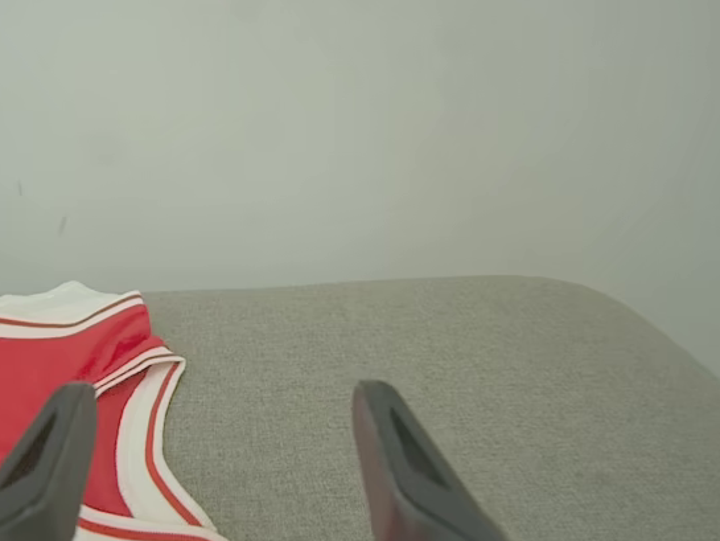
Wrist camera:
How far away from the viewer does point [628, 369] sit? 0.398 meters
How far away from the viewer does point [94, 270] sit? 0.593 meters
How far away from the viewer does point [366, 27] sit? 0.567 meters
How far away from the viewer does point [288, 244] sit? 0.627 meters
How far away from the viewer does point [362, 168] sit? 0.614 meters
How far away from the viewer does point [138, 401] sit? 0.306 meters
